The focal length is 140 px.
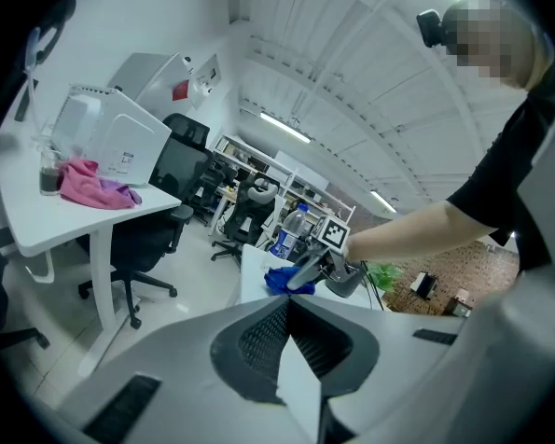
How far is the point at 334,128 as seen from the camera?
97.49 inches

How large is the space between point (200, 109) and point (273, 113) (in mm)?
2124

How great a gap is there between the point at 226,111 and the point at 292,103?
141.2 centimetres

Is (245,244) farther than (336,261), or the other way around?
(245,244)

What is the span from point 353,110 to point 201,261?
10.292ft

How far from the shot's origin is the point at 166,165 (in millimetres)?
744

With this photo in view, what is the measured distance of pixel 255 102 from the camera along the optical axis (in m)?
2.797

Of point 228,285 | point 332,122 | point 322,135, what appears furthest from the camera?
point 322,135

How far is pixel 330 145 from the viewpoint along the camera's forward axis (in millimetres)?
3179

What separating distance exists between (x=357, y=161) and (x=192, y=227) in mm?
3966

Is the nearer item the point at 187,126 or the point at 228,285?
the point at 187,126

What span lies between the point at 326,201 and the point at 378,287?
12.416 ft

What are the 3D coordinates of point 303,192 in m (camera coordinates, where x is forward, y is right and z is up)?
(3.631, 0.691, 0.786)

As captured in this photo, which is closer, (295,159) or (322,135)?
(322,135)

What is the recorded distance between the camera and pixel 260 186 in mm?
1460

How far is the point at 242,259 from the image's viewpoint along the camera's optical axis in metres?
0.432

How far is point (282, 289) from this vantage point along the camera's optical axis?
294 millimetres

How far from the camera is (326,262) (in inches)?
11.88

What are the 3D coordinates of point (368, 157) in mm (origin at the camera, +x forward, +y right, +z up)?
(2691, 2091, 1509)

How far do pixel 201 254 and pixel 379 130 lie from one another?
10.929 ft

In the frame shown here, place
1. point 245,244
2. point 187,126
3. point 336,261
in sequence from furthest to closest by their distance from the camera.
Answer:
point 187,126 → point 245,244 → point 336,261

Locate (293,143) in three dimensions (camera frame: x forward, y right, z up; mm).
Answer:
(3681, 436, 2262)

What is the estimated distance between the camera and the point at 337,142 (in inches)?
113.15
